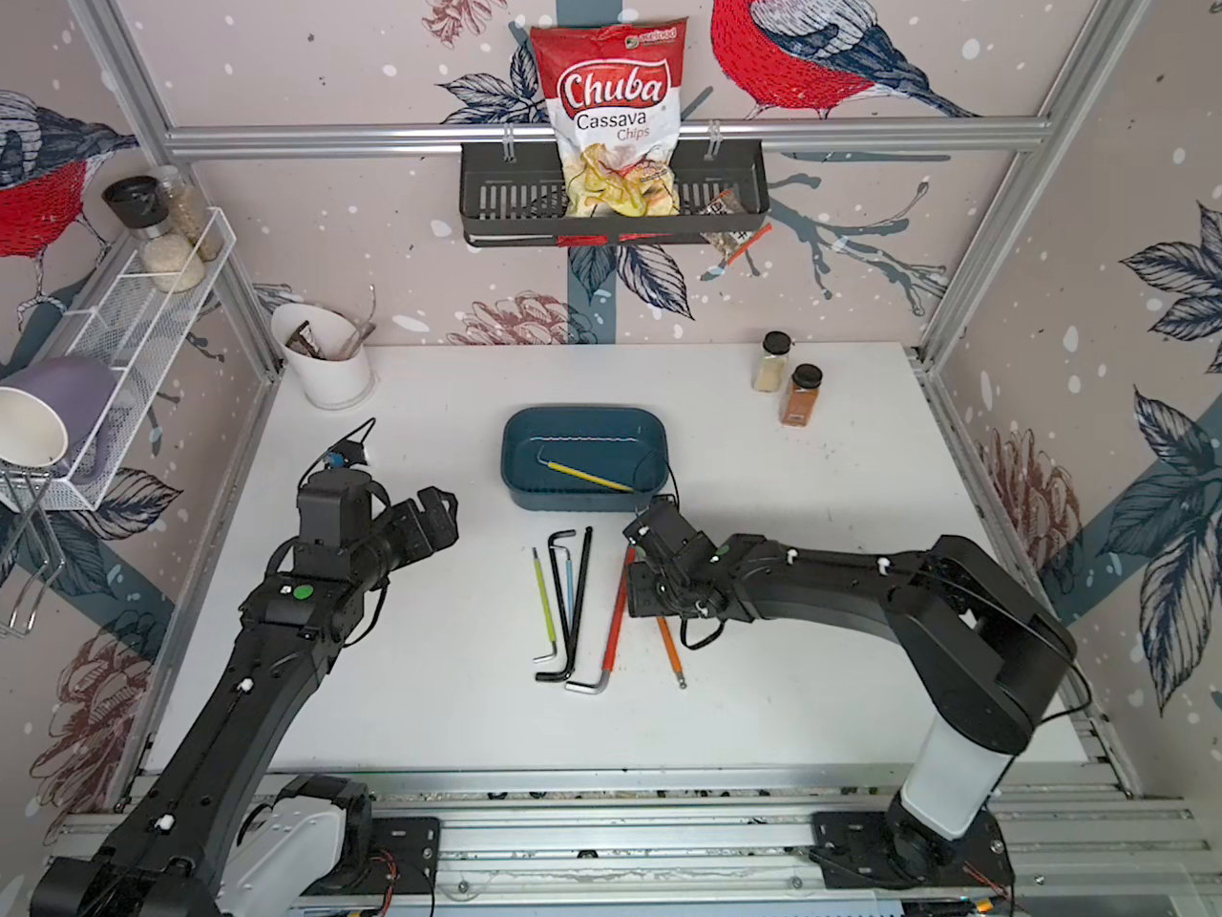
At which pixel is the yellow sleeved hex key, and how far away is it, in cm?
(537, 449), 109.2 cm
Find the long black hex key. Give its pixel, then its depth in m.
(588, 533), 1.002 m
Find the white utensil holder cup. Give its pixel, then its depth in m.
(333, 371), 1.122 m
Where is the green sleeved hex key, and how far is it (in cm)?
(543, 595), 94.6 cm
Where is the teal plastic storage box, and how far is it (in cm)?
(567, 458), 111.2 cm
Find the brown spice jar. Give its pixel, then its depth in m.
(798, 410), 1.101 m
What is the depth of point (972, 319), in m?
1.168
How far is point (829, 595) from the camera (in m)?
0.565
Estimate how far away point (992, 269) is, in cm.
110.1
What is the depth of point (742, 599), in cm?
64.8
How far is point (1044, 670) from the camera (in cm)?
47.5
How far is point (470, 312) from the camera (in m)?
1.223
